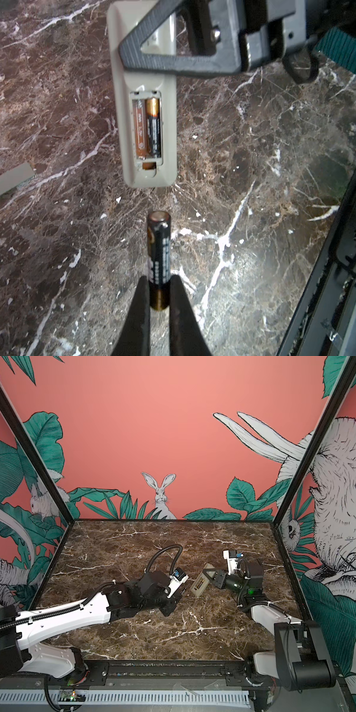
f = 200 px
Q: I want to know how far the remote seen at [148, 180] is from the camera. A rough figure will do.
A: 17 centimetres.
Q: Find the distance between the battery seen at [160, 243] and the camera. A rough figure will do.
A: 8 centimetres.
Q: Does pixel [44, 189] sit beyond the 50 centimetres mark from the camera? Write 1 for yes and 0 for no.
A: 0
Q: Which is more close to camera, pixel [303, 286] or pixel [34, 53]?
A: Pixel [303, 286].
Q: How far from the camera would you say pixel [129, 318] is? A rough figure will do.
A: 7 centimetres.
